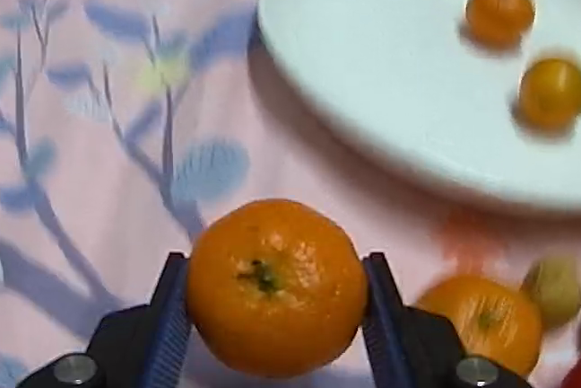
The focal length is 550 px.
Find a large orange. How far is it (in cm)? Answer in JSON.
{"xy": [275, 275], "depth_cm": 10.3}
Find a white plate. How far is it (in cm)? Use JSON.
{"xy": [360, 11], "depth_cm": 31.8}
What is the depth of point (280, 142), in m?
0.243
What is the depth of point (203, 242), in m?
0.114
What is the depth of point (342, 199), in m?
0.221
